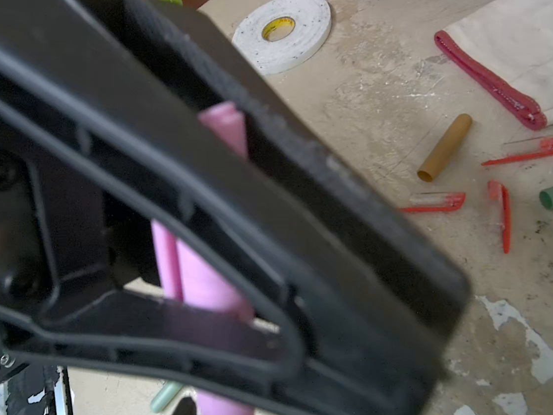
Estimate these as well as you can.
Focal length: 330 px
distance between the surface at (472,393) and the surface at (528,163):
0.159 m
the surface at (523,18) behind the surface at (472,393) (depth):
0.116 m
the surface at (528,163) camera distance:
0.266 m
